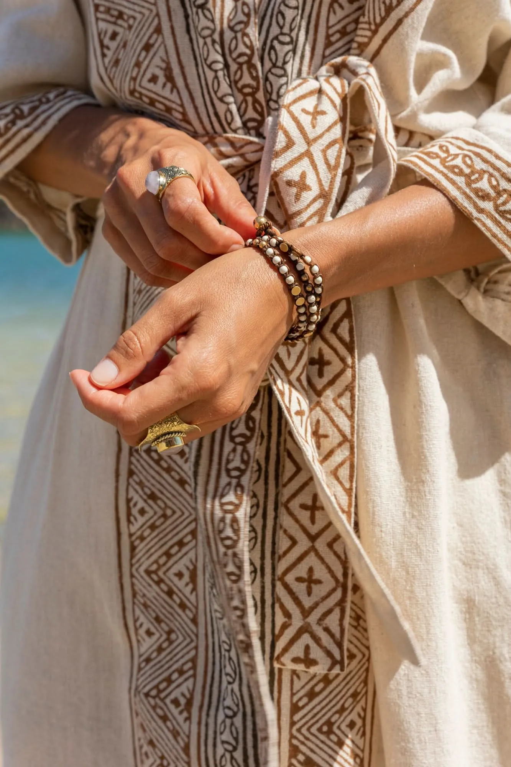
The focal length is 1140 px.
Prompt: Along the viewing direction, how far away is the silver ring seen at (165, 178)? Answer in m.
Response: ~0.764m

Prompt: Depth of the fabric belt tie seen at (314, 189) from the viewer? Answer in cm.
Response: ~81.4cm

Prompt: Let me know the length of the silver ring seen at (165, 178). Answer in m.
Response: ~0.031m

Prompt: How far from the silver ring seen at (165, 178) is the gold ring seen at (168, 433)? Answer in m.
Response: ~0.175m

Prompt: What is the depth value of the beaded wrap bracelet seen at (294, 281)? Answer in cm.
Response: ~75.6cm

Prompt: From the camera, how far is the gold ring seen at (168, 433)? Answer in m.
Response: ~0.714m

